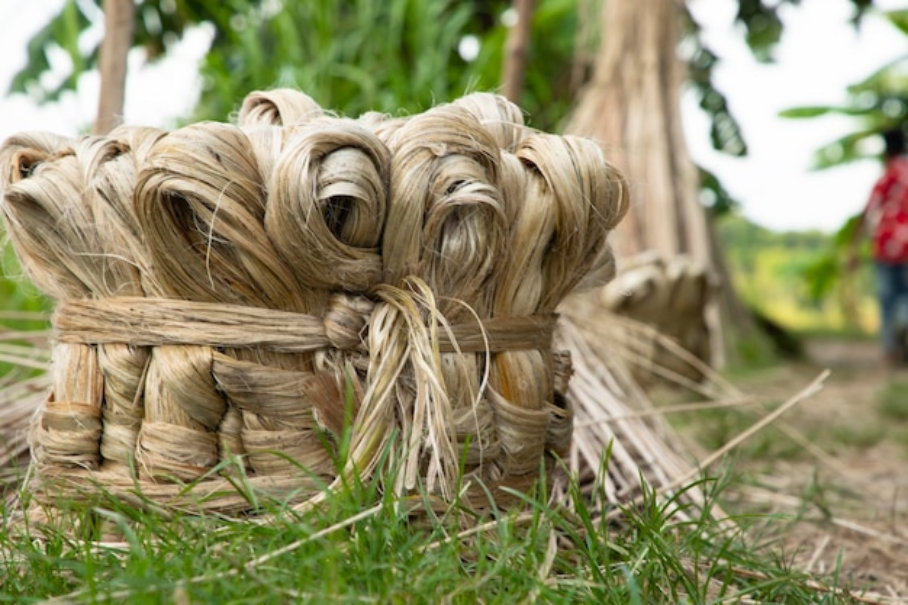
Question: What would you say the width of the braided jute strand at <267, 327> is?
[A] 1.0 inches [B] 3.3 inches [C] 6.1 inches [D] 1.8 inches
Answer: D

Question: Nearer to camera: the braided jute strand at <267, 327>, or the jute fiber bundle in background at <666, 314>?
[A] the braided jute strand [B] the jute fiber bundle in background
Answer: A

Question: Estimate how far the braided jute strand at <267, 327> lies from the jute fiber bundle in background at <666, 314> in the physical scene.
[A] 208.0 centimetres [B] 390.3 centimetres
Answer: A

